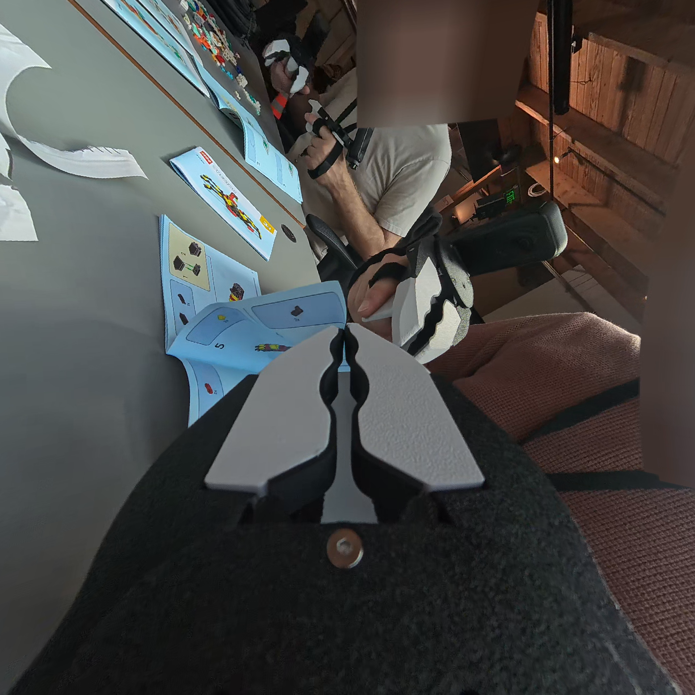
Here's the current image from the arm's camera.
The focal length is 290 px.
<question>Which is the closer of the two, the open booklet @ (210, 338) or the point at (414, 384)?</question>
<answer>The point at (414, 384)</answer>
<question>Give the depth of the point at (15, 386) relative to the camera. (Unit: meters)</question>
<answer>0.120 meters</answer>
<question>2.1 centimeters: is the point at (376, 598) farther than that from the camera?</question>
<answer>Yep</answer>
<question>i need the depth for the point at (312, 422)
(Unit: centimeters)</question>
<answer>7.8 centimeters</answer>
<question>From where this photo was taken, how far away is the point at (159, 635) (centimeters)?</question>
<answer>4.0 centimeters</answer>
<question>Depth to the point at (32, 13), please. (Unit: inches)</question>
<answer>9.5 inches</answer>
